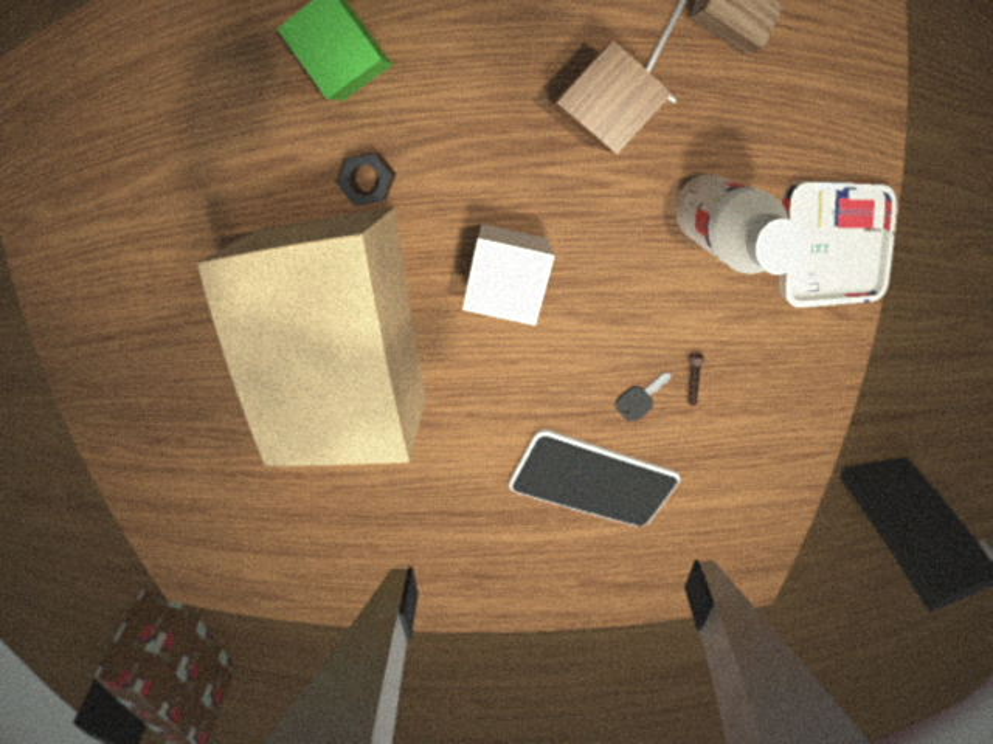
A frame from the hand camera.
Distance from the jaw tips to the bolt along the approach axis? 10.2 inches
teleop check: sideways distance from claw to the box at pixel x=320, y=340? 4.8 inches to the left
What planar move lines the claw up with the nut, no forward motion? 4.5 inches to the left and 2.2 inches up
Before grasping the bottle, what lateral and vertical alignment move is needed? 4.4 inches to the right and 2.0 inches up
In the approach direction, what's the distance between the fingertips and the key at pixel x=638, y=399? 10.4 inches
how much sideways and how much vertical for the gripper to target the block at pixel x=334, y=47 4.6 inches to the left and 6.0 inches up
